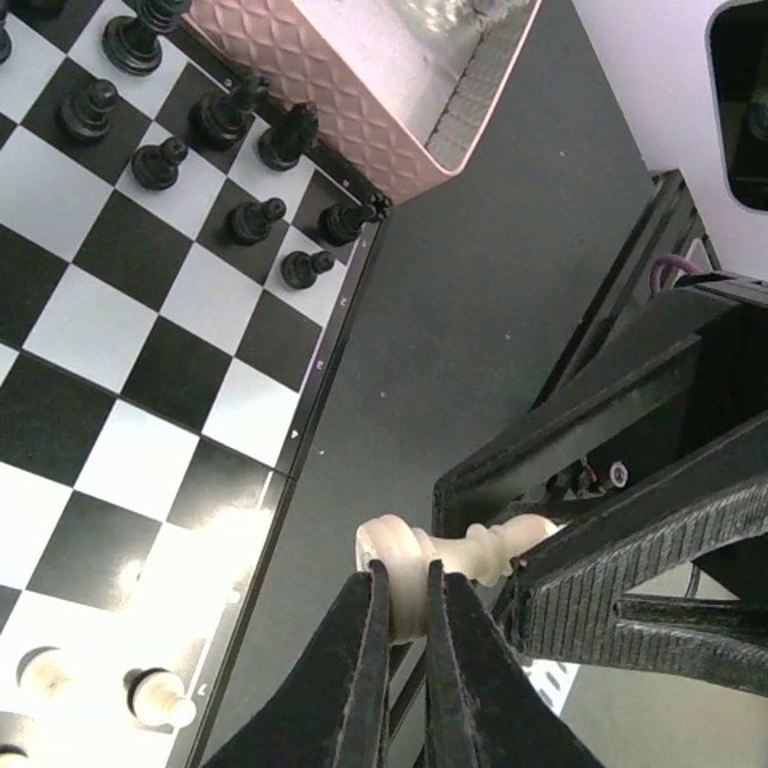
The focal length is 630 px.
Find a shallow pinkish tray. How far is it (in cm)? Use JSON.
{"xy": [405, 79], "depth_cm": 33.7}
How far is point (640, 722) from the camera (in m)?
0.432
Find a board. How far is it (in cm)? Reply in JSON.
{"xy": [109, 372], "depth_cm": 20.4}
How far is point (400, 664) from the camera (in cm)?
29.4
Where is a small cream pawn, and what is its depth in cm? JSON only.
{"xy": [159, 703], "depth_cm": 19.7}
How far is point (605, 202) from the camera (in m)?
0.476
